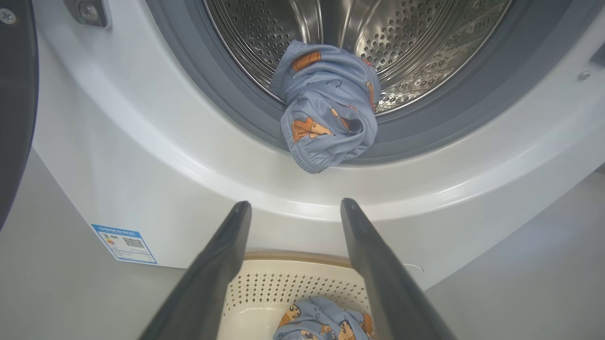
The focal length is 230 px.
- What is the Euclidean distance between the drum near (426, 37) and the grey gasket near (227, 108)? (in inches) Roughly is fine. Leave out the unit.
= 19
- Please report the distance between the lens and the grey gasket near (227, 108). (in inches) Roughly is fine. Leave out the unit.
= 8
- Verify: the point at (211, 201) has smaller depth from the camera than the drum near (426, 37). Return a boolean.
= True
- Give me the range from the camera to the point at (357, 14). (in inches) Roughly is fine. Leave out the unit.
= 17
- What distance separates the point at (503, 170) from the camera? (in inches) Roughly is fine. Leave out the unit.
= 9
